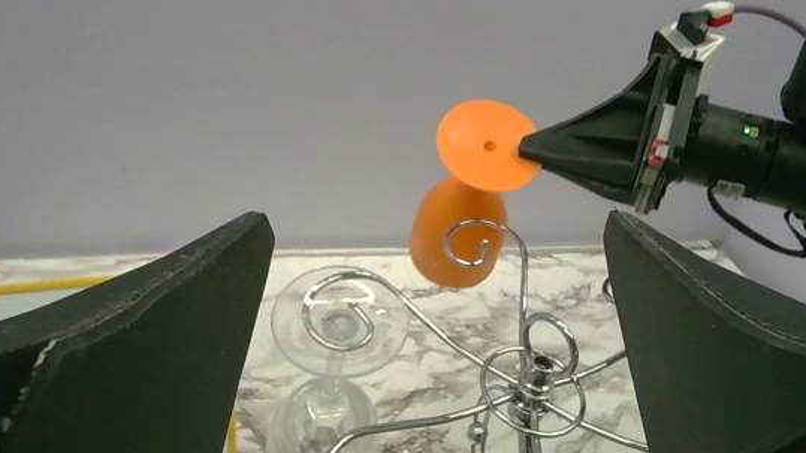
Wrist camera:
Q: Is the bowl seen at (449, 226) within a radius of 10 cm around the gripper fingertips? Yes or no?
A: No.
